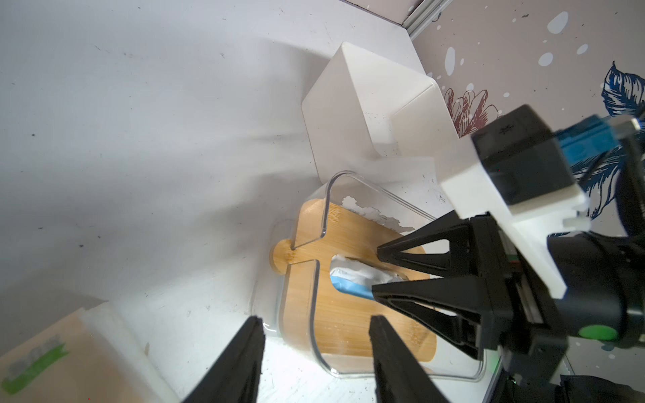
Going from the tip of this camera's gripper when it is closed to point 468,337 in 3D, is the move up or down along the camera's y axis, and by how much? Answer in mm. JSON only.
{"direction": "down", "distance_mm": 39}

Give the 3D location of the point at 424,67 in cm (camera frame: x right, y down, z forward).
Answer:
(31.8, -36.3, 67.8)

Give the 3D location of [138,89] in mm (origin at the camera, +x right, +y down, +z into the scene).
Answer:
(-162, -91, 204)

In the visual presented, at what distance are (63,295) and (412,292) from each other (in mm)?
229

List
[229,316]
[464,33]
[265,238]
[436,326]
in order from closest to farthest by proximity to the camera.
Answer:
[436,326] < [229,316] < [265,238] < [464,33]

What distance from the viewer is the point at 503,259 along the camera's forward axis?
14.4 centimetres

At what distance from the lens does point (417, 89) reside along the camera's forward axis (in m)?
0.36

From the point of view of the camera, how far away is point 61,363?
0.307ft

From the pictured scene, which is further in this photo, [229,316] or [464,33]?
[464,33]

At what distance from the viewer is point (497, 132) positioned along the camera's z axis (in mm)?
103

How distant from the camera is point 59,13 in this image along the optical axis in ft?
0.61

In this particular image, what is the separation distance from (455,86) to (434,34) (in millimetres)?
153

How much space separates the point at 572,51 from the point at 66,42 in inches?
30.96

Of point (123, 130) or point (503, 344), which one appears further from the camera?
point (123, 130)

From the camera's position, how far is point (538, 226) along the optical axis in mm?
112

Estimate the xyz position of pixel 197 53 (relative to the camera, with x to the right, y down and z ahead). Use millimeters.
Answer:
(-133, -147, 247)

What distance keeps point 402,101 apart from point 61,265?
441 mm

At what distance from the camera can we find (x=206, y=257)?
0.19 metres

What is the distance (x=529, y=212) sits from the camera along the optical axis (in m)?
0.10

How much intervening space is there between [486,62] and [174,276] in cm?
75.7

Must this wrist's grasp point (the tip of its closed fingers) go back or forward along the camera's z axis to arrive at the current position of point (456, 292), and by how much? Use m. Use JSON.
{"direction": "forward", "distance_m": 0.046}

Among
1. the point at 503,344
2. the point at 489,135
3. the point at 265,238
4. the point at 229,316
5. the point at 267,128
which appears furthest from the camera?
the point at 267,128

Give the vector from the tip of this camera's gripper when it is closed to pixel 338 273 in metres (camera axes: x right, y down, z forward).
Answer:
(0.016, 0.008, 0.088)

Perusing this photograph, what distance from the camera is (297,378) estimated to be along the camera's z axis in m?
0.21

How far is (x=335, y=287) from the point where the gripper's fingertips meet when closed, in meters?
0.09

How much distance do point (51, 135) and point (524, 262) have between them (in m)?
0.33

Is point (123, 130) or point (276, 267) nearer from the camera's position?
point (276, 267)
